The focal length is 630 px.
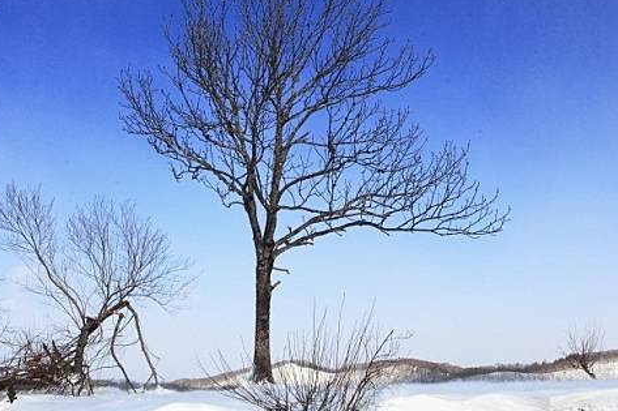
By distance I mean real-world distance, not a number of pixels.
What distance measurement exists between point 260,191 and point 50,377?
15.6ft

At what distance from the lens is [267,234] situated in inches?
459

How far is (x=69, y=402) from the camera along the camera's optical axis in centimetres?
899

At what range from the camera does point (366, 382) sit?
6.95 meters

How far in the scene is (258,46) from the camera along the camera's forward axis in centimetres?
1212

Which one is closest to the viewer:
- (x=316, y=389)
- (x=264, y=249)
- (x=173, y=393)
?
(x=316, y=389)

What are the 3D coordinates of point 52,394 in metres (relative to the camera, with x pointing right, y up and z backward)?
(-4.16, -3.07, -10.38)

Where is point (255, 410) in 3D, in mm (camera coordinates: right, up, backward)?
(-647, -2474, -7699)

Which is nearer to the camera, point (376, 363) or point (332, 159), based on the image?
point (376, 363)

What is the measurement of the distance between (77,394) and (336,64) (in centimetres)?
769

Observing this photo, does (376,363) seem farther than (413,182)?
No

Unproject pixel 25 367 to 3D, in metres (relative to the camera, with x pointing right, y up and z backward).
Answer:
(-4.40, -2.50, -9.89)

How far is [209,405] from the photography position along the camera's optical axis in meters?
7.90

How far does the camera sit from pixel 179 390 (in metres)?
11.0

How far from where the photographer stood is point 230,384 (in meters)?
7.89

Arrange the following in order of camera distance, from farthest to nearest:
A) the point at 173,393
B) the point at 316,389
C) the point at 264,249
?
the point at 264,249 → the point at 173,393 → the point at 316,389

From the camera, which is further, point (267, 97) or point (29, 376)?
point (267, 97)

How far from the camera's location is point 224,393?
8.57 m

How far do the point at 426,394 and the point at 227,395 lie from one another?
255cm

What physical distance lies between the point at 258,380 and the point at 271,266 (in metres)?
2.04

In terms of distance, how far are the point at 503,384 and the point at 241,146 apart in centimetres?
624

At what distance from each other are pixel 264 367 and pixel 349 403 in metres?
4.43

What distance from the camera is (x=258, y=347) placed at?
436 inches
